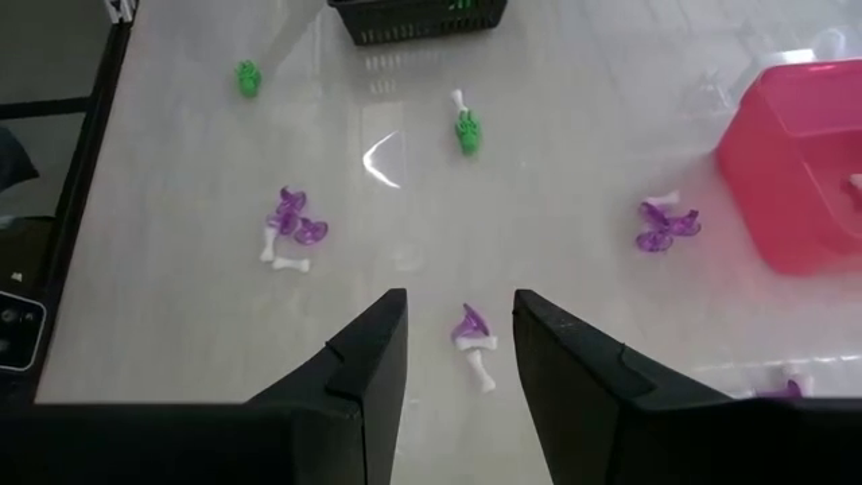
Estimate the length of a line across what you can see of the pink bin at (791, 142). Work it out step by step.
True size ≈ 13.1 cm
Edge pixels: (789, 65), (789, 272)
Size in pixels = 272 − 65 = 207 px
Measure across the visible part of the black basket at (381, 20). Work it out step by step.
True size ≈ 13.4 cm
Edge pixels: (344, 22), (499, 22)
Size in pixels = 499 − 344 = 155 px
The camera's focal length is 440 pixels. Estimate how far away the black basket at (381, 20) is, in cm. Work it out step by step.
Distance from the camera = focal length × true size / size in pixels = 440 × 13.4 / 155 = 38.0 cm
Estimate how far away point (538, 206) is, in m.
0.313
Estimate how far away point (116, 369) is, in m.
0.273
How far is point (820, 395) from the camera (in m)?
0.251
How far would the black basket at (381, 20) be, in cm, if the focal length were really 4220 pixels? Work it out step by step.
Distance from the camera = focal length × true size / size in pixels = 4220 × 13.4 / 155 = 364.8 cm
